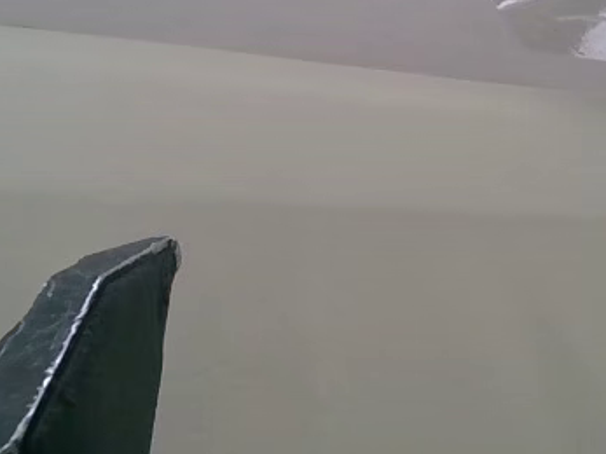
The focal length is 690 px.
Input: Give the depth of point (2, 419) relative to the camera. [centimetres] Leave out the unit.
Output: 6.2
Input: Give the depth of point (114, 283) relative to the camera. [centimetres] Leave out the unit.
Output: 8.0
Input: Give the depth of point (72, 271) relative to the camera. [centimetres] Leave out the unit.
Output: 8.3
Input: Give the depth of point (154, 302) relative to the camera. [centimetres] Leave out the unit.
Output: 9.2
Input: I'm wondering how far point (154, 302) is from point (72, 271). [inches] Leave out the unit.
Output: 0.5
